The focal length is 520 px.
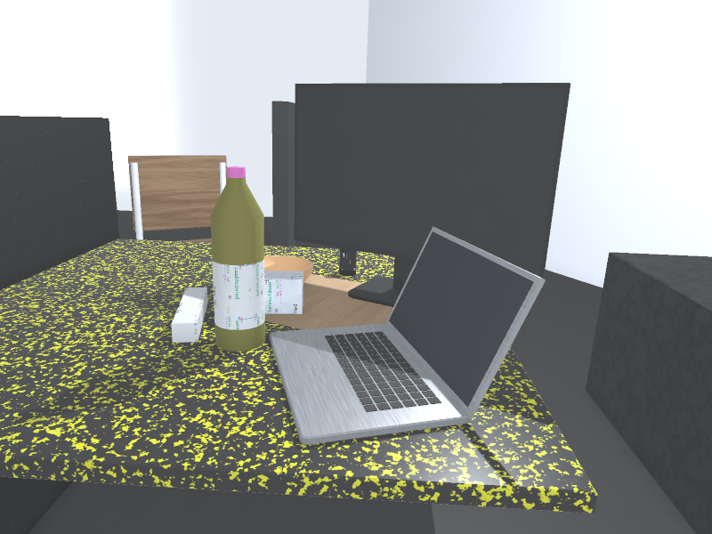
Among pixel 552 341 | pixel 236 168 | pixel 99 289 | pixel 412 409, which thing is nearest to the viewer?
pixel 412 409

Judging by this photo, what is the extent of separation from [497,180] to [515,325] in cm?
45.3

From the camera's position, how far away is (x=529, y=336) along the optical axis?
8.665 feet

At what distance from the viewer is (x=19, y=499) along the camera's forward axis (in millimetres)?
1257

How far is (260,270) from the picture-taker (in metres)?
0.888

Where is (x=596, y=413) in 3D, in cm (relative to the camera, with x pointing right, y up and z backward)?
(90.4, -55.0, -194.7)

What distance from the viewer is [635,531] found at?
4.515 feet

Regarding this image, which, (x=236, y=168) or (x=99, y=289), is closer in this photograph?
(x=236, y=168)

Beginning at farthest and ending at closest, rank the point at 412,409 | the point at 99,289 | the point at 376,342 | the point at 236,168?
the point at 99,289, the point at 376,342, the point at 236,168, the point at 412,409

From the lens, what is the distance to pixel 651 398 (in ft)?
5.311

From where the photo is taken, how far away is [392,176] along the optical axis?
116.2 centimetres

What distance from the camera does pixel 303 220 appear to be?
1307 millimetres

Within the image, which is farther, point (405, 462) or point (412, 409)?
point (412, 409)

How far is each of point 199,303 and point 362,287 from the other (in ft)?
1.288

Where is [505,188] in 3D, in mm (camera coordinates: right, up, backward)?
(301, 159, -1048)

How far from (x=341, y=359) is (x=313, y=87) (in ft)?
2.219

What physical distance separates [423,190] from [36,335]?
2.636 ft

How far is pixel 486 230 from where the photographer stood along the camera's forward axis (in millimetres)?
1086

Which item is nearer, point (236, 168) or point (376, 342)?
point (236, 168)

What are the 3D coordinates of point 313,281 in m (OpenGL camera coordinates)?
(-0.106, -0.037, -1.305)

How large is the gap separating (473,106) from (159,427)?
2.669ft

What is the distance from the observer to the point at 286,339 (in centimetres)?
92.6
